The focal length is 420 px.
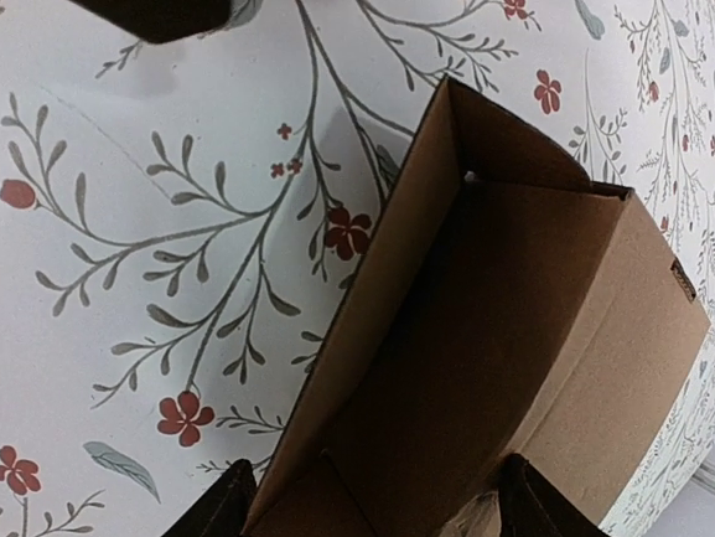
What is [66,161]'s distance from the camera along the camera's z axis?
8.5 centimetres

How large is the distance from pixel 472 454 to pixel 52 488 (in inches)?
5.04

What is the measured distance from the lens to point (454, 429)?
0.309 feet

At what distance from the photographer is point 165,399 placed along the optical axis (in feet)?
0.36

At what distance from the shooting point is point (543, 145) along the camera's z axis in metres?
0.08

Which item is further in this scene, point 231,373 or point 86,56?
point 231,373

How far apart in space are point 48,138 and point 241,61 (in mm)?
53

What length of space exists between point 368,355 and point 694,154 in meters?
0.25

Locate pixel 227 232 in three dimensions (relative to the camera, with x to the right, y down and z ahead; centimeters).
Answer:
(-3.4, -0.9, 10.7)

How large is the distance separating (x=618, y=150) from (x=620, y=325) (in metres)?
0.12

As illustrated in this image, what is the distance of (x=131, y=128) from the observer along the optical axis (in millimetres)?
90

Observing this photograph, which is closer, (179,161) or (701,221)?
(179,161)

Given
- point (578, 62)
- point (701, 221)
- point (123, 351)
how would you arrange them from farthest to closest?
point (701, 221) → point (578, 62) → point (123, 351)

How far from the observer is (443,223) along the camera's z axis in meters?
0.12

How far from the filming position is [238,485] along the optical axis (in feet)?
0.28

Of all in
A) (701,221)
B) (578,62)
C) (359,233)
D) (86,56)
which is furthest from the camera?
(701,221)

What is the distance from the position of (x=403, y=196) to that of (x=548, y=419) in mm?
62

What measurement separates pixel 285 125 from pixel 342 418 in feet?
0.28

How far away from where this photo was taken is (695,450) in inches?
15.49

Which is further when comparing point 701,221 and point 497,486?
point 701,221

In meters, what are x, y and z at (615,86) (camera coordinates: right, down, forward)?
(0.118, -0.084, 0.157)

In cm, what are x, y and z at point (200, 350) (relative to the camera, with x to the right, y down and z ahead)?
(-4.4, 2.3, 11.1)

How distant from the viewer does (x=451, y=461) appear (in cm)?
9.1
